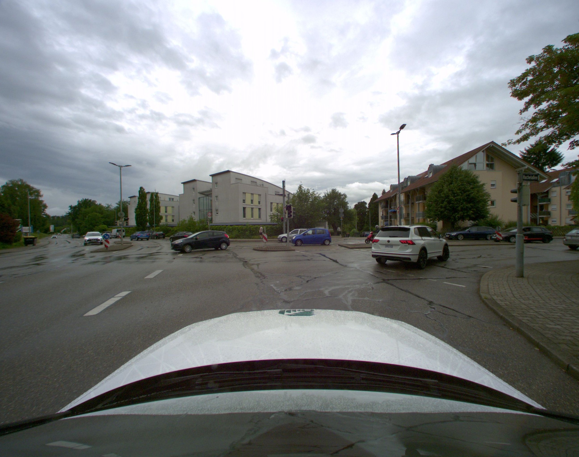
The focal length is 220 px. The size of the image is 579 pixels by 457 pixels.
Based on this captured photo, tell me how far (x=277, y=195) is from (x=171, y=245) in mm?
27338

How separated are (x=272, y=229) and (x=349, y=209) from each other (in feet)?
93.4

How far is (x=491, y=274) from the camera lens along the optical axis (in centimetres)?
694

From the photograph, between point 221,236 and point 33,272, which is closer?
point 33,272

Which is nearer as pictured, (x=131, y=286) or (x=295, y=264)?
(x=131, y=286)

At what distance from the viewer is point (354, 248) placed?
49.2 feet

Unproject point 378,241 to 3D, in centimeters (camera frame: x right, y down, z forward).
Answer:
(331, 56, 849)

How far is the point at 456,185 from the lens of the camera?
87.7 feet

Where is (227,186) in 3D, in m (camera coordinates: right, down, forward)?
(-12.98, -7.94, 42.58)

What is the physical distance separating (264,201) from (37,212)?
299 feet

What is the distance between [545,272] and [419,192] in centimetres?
3623

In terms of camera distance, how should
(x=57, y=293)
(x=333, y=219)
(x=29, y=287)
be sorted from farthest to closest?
(x=333, y=219), (x=29, y=287), (x=57, y=293)

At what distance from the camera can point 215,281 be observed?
6489 millimetres

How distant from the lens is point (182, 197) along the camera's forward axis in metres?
53.5

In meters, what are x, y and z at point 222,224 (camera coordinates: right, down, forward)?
(-13.93, -0.54, 42.44)

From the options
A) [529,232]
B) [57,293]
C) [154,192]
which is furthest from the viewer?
[154,192]

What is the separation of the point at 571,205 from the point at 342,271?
7331mm

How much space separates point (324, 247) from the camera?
54.4 ft

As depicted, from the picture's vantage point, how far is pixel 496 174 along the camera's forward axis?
31.1m

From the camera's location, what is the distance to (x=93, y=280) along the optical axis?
279 inches

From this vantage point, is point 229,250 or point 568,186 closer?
point 568,186

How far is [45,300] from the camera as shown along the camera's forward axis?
4.92m

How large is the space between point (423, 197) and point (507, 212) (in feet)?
35.8
